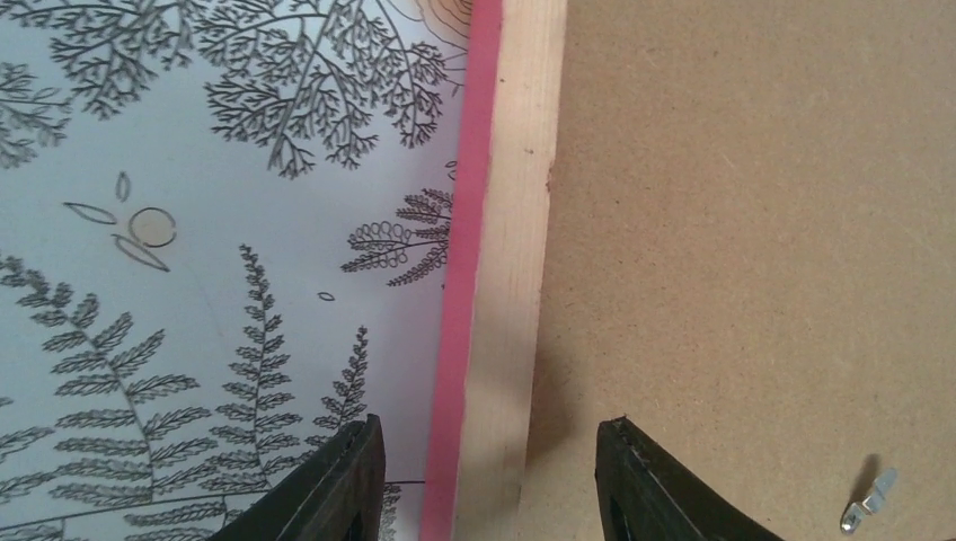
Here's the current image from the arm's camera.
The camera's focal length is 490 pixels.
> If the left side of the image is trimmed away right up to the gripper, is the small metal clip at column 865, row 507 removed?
No.
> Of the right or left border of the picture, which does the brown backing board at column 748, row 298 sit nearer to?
Right.
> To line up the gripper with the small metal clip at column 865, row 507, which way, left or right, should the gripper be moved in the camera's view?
Right.
